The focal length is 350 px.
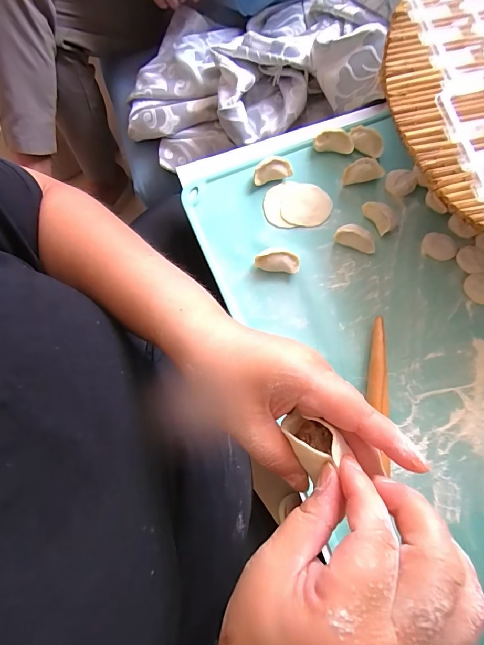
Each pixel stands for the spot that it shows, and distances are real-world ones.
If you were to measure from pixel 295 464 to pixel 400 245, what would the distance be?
0.364 m

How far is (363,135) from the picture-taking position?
0.479 meters

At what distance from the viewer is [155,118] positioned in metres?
0.668

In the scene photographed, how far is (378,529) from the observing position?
0.459 feet

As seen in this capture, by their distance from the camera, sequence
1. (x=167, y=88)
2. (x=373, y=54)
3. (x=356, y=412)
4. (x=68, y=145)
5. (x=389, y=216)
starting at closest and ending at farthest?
(x=356, y=412)
(x=389, y=216)
(x=373, y=54)
(x=167, y=88)
(x=68, y=145)

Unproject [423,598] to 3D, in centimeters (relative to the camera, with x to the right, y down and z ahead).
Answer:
(6.6, 10.0, 12.7)

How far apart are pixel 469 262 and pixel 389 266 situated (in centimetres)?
9.8

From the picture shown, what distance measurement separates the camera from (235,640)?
15.0 centimetres

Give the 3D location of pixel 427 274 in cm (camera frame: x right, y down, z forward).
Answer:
(23.3, -6.1, 44.1)

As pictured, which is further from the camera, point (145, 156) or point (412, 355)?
point (145, 156)

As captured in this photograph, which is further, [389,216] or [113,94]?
[113,94]

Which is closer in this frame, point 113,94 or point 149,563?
point 149,563

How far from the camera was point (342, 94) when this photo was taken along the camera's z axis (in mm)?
544

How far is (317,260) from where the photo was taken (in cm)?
45.1

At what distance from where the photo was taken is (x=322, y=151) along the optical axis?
0.494 meters

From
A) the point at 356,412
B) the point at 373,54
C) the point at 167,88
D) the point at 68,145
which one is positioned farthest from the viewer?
the point at 68,145

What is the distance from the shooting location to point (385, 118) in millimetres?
511

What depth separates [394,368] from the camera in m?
0.409

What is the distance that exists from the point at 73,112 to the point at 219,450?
2.707 ft

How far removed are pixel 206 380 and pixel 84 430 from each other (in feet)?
0.222

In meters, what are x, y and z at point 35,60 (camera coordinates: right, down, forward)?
(-0.376, -0.477, 0.636)

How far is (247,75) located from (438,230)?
1.331ft

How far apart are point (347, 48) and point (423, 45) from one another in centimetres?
17.9
